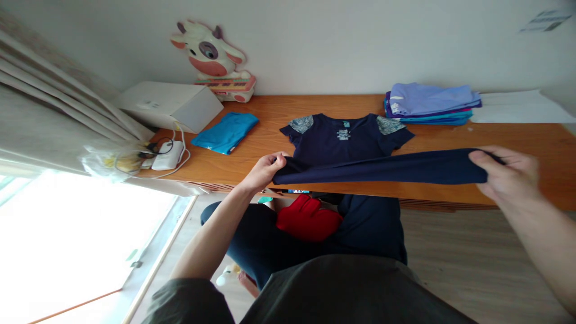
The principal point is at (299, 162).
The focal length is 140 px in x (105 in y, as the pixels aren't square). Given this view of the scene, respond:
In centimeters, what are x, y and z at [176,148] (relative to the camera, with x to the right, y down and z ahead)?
(-44.9, -6.9, 51.0)

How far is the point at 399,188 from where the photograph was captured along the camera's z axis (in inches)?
15.26

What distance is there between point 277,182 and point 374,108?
1.928 feet

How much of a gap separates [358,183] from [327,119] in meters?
0.350

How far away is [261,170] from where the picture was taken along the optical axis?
277 mm

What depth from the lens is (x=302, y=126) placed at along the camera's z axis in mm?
542

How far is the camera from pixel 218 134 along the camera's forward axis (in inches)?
21.67

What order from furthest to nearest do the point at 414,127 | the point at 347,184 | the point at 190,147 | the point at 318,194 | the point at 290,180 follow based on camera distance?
the point at 318,194 → the point at 190,147 → the point at 414,127 → the point at 347,184 → the point at 290,180

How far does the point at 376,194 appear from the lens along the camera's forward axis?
0.400 meters

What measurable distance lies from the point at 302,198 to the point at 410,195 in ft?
1.408

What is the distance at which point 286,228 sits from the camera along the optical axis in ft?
1.846

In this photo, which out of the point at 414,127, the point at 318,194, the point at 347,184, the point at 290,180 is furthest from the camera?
the point at 318,194

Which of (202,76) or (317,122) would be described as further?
(202,76)

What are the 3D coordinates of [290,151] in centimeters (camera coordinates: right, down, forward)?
(-3.1, -5.4, 49.3)

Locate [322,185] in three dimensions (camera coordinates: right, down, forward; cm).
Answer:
(6.7, 8.7, 40.3)

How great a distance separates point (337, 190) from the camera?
40.5 centimetres

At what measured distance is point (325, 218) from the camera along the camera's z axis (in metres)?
0.572

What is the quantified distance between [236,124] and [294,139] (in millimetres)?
258

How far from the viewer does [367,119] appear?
534mm

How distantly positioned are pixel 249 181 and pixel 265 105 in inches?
22.14

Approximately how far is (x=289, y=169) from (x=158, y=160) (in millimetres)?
517

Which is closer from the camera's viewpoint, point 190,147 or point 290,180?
point 290,180

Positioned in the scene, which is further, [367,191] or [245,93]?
[245,93]
